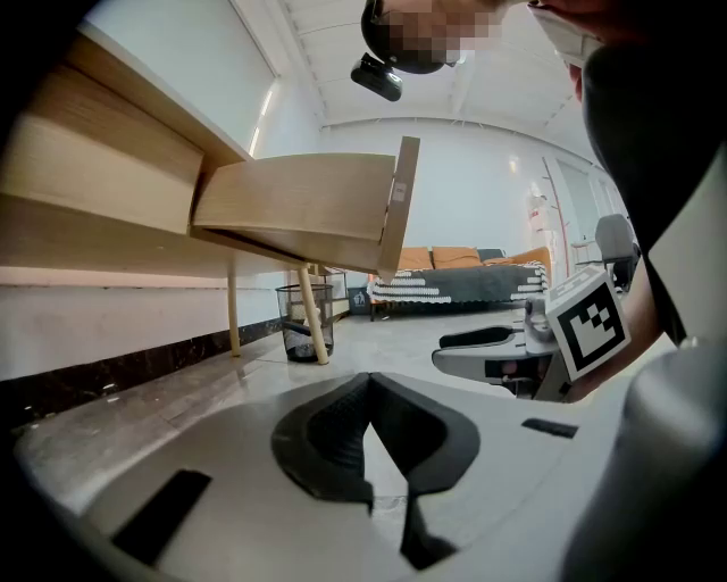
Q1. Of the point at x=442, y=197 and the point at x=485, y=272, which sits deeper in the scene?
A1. point at x=442, y=197

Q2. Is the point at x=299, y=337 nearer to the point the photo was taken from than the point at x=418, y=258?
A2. Yes.

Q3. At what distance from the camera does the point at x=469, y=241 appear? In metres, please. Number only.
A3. 1.86

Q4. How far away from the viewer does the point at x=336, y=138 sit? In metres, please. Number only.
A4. 1.79

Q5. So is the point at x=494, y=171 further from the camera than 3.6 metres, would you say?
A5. No.

